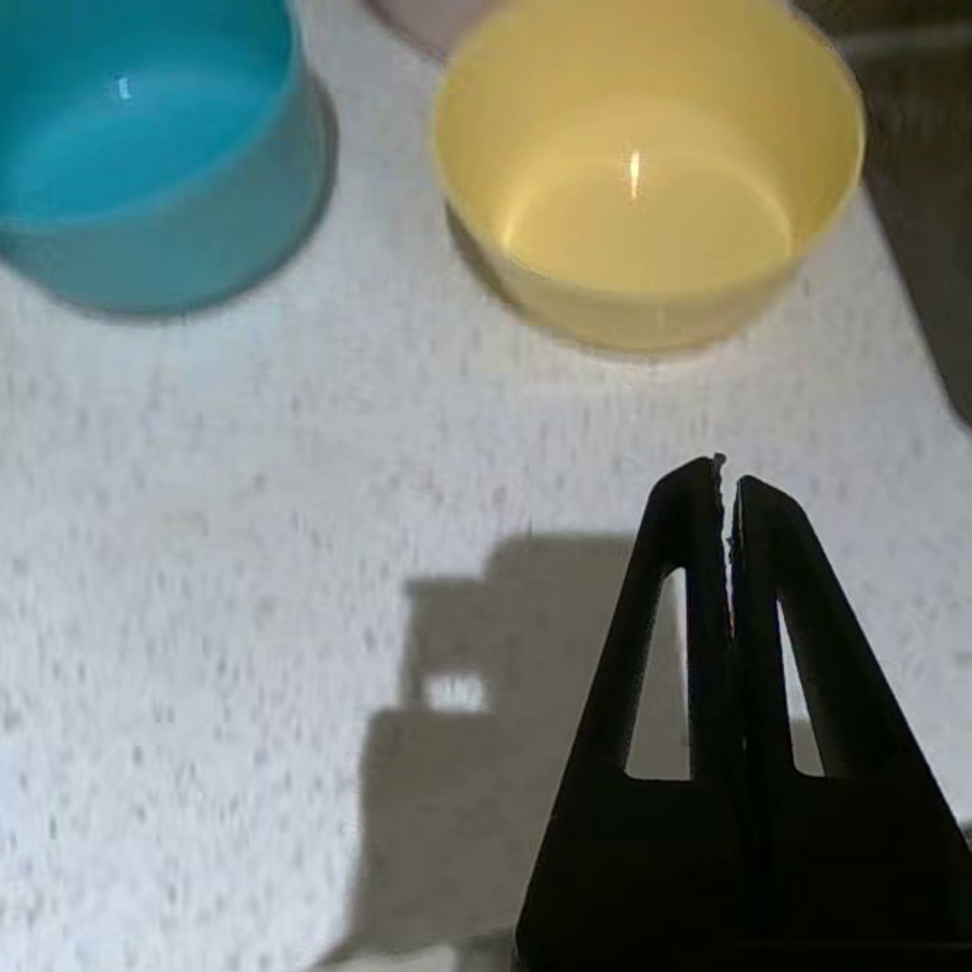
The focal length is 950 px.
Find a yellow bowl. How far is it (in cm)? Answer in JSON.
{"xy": [644, 118], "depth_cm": 32.8}
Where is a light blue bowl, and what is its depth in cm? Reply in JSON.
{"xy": [107, 126], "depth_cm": 32.3}
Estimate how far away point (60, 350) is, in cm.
29.7
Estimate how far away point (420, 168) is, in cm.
32.8
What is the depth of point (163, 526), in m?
0.278
